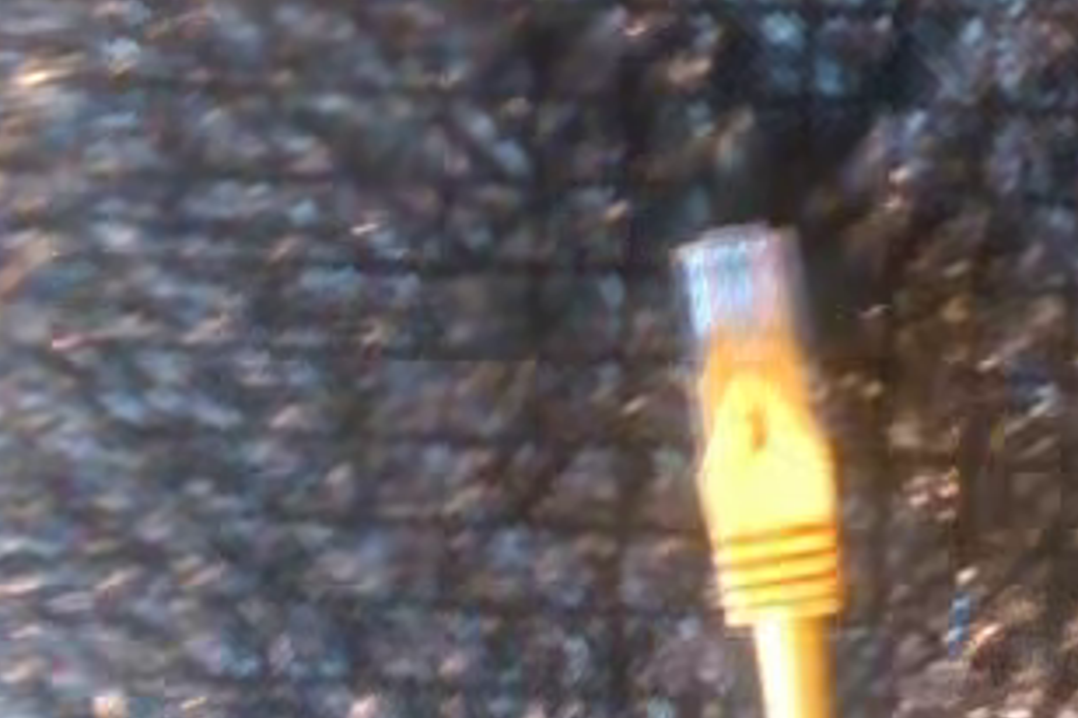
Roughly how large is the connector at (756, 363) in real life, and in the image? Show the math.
Actual size ≈ 3.7 cm
Edges: (743, 227), (780, 614)
Size in the image = sqrt((780 - 743)^2 + (614 - 227)^2) = 389 px
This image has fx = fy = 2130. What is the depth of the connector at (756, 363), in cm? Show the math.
Depth = focal length * actual size / size in the image = 2130 * 3.7 / 389 = 20.3 cm
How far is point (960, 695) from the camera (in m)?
0.217
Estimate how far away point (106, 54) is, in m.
0.210
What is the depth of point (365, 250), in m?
0.212
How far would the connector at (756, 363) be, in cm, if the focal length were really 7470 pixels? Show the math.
Depth = focal length * actual size / size in the image = 7470 * 3.7 / 389 = 71.1 cm
